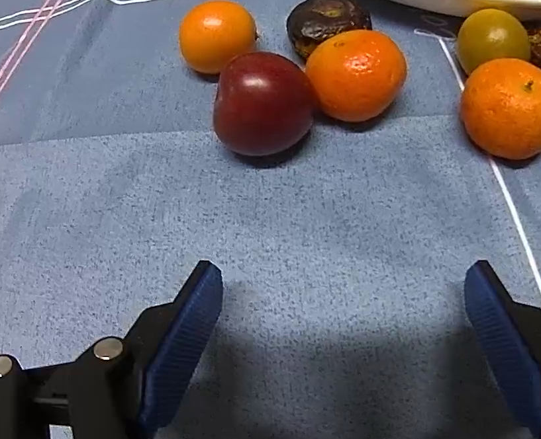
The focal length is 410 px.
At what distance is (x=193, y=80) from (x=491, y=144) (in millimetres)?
144

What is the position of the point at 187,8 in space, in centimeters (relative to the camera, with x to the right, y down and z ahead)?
(-5.8, -13.2, 23.3)

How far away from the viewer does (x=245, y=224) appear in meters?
0.152

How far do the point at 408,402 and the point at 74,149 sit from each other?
0.178 m

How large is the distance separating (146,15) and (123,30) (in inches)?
0.75

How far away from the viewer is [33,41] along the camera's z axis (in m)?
0.241

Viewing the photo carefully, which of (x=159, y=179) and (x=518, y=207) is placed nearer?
(x=518, y=207)

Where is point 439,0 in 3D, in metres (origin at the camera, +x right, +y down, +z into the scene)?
(0.083, -0.110, 0.170)

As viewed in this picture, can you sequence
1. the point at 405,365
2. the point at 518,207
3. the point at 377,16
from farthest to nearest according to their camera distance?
the point at 377,16
the point at 518,207
the point at 405,365

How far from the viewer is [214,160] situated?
6.63 inches

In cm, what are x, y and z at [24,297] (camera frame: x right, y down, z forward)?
(-10.4, 3.6, 14.7)

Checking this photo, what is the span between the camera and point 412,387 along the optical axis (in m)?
0.115

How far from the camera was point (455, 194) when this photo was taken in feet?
0.480

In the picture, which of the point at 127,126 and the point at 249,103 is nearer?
the point at 249,103

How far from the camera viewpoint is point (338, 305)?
0.434 ft

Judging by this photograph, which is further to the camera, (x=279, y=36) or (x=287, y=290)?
(x=279, y=36)

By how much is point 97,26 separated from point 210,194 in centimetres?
16.9

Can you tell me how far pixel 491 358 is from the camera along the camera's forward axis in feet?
0.285

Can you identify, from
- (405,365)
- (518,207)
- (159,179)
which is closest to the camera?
(405,365)

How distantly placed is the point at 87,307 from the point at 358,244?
0.104m

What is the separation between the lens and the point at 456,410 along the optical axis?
0.108 metres

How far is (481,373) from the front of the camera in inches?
4.41

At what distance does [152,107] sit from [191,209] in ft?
0.213
